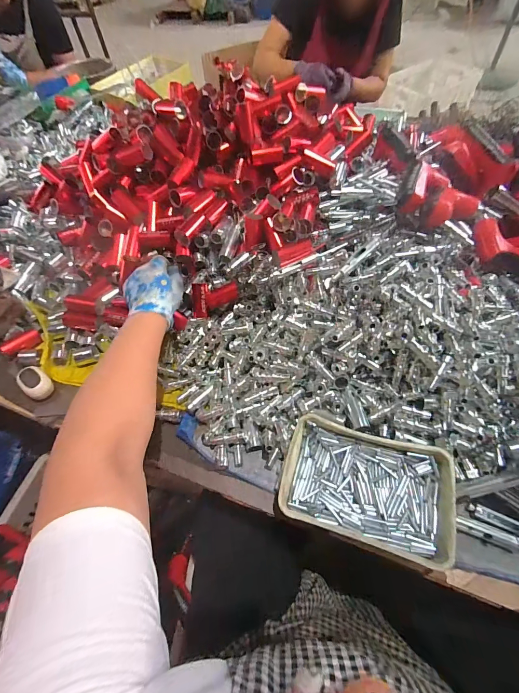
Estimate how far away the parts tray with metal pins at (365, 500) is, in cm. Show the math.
Edge pixels: (282, 466), (455, 514)
Physical size ≈ 23.3 cm
Apparent size = √((455 − 282)² + (514 − 466)²) = 180 px
Focal length ≈ 320 px
Depth = focal length × physical size / apparent size = 320 × 23.3 / 180 = 41.4 cm
